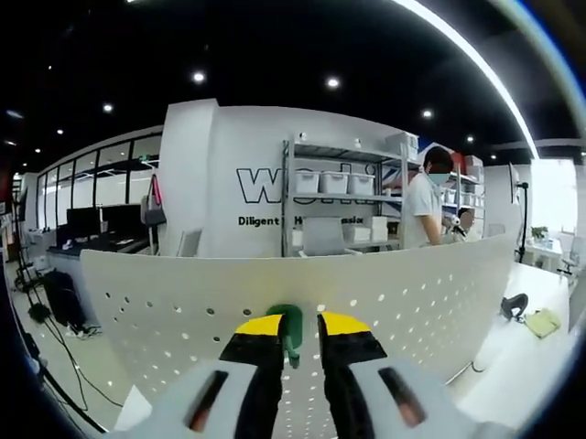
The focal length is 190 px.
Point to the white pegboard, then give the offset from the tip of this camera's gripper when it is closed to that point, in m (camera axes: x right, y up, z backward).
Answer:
(412, 293), offset (0.106, -0.012, -0.021)

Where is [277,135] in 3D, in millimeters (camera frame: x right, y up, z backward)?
(-275, 1212, -2458)

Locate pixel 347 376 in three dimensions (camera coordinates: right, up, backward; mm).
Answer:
(15, -45, -43)

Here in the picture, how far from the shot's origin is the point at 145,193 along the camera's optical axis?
97.15 inches

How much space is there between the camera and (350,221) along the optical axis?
2.756 metres

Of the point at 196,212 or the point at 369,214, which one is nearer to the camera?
the point at 196,212

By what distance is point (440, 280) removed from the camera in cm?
15.3

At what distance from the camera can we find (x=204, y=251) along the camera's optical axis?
225.4cm

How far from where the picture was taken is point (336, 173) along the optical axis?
204.5cm

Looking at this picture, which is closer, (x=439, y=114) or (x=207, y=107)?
(x=207, y=107)

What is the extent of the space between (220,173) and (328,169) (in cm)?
149.0

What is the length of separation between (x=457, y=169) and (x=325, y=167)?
2455mm

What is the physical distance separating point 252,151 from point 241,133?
1.048 ft

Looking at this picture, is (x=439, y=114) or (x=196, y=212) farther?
(x=439, y=114)

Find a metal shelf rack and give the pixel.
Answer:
(342, 198)

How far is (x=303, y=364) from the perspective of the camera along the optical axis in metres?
0.133

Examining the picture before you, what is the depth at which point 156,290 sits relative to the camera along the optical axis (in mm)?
104

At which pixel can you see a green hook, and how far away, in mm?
(290, 330), 122 mm

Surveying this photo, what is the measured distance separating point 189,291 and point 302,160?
2615 millimetres

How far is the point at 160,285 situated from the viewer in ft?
0.343
